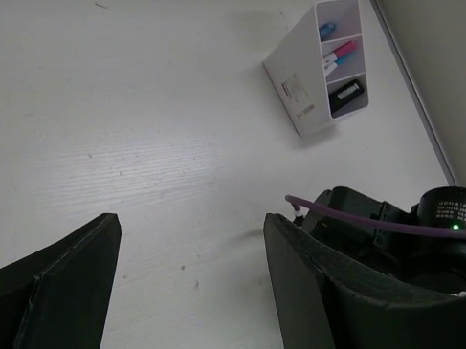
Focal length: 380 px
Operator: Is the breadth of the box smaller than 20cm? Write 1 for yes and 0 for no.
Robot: 1
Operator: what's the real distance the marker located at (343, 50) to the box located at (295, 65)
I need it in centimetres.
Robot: That's roughly 7.8cm.
